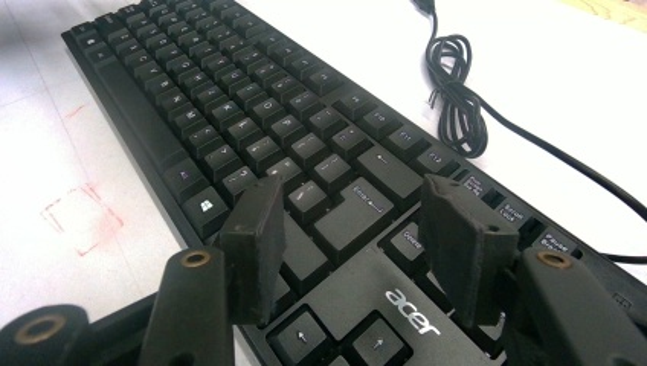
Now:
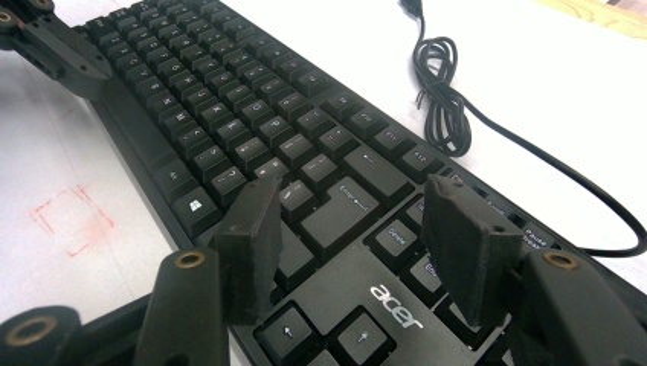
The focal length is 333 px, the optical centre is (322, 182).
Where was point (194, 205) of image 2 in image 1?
[205, 205]
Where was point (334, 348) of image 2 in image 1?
[350, 354]
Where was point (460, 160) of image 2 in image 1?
[475, 162]
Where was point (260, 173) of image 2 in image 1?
[271, 173]
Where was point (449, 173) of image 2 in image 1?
[466, 174]
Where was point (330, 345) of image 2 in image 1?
[345, 351]
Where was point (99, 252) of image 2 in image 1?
[109, 251]
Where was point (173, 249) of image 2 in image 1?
[182, 249]
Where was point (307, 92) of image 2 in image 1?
[319, 90]
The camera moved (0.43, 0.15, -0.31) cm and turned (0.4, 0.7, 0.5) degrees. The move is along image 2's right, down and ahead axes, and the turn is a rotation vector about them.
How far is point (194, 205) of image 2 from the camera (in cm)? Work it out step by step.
In image 1: (205, 205)
Lens distortion: small
With the camera's turn undone = (205, 205) rotated by (-0.4, -0.7, -0.5) degrees = (201, 208)
Shift in x = 201 - 194 = 7 px, too small to triangulate
Depth ~ 15.4 cm
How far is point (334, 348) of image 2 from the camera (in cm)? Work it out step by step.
In image 1: (350, 354)
Lens distortion: small
With the camera's turn undone = (350, 354) rotated by (-0.4, -0.7, -0.5) degrees = (348, 357)
Shift in x = 348 - 334 = 14 px
Pixels from centre = 348 - 322 = 26 px
Depth = (focal length * move right - pixels from centre * move ahead) / shift = (333 * 0.43 - 26 * (-0.31)) / 14 = (143.19 - (-8.06)) / 14 = 151.25 / 14 = 10.8 cm
